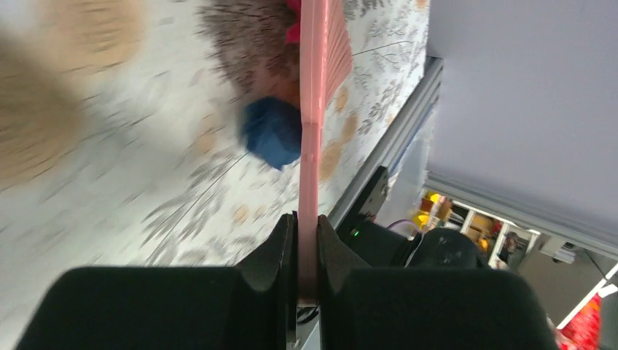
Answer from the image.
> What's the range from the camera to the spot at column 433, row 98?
approx. 52.0 cm
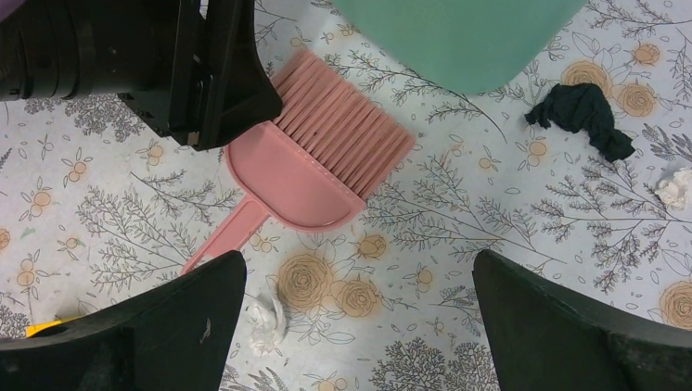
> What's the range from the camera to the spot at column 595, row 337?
approx. 7.0 cm
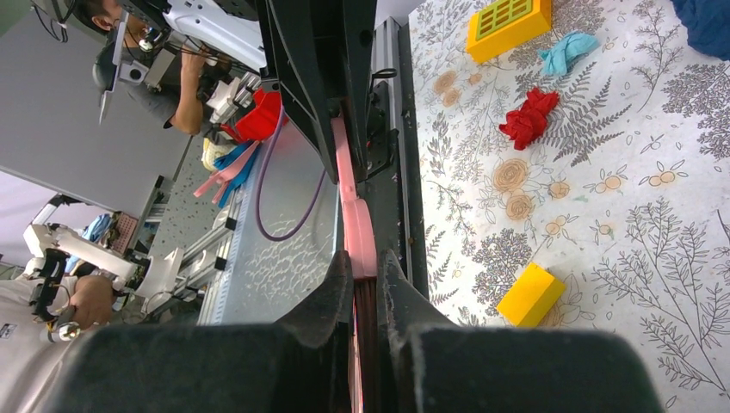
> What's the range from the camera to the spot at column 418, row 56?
approx. 62.7 cm
